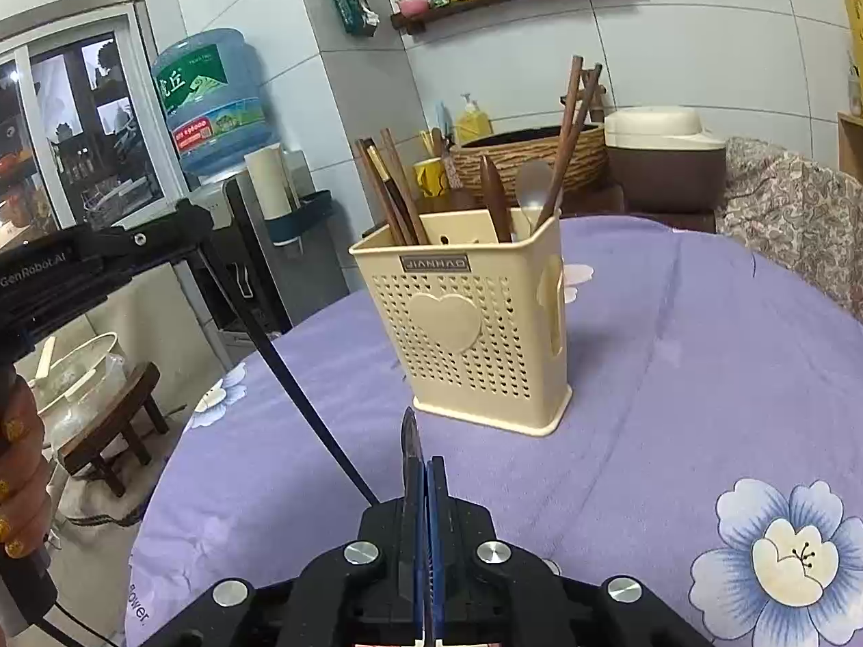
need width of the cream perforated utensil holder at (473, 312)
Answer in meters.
About 0.136 meters

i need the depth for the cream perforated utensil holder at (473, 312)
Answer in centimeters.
About 27.1 centimeters

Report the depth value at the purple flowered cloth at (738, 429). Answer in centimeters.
About 24.6 centimeters

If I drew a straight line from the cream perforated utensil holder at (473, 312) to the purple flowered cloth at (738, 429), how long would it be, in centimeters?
About 22.0 centimeters

